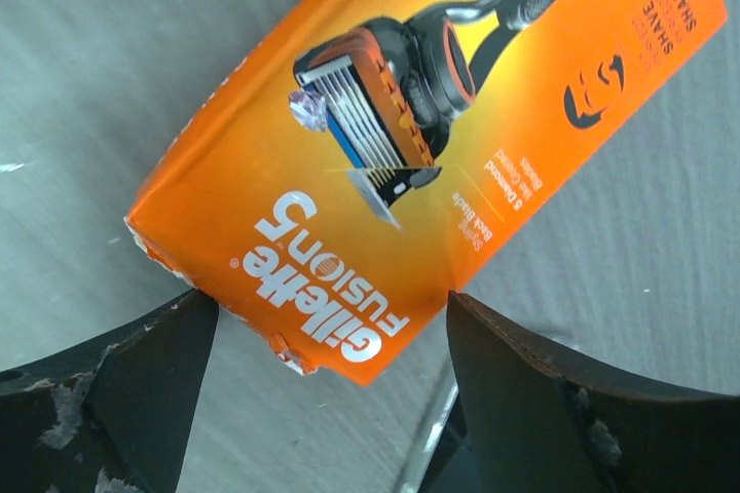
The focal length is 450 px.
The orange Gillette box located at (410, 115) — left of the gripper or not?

no

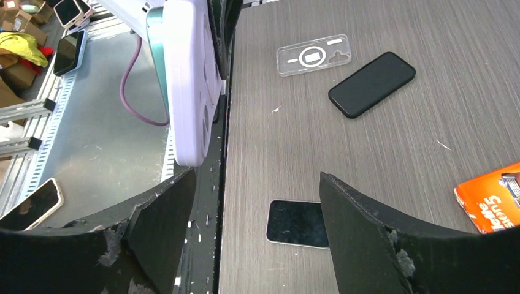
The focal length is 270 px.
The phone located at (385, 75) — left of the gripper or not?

no

